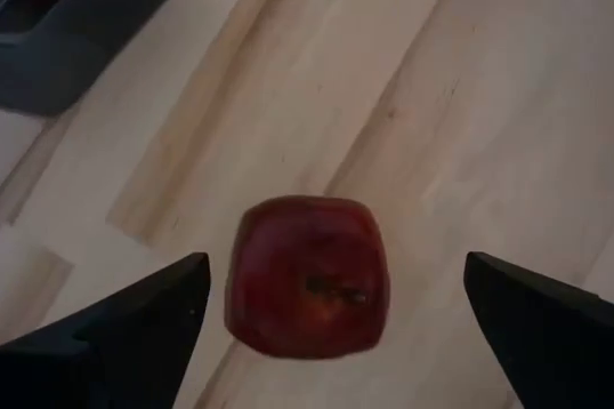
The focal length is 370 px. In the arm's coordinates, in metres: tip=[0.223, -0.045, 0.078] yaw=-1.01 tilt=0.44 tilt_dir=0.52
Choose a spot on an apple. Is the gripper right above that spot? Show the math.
Apple: pixel (308, 278)
Spot straight below the gripper: (339, 269)
Gap right in the image ≈ -0.010 m
Gap up in the image ≈ -0.002 m
Image right, in the arm's axes = (cos(yaw), sin(yaw)) = (cos(-1.01), sin(-1.01)) = (0.532, -0.847)
Image up, in the arm's axes = (-sin(yaw), cos(yaw)) = (0.847, 0.532)
Move = gap right × image right + gap up × image up = -0.010 × (0.532, -0.847) + (-0.002) × (0.847, 0.532) = (-0.007, 0.007) m
Goal = tip + move = (0.223, -0.045) + (-0.007, 0.007) = (0.216, -0.038) m
Length of the move = √((-0.007)² + 0.007²) = 0.010 m
Lined up (within 0.02 m)? 0.010 < 0.02, so yes
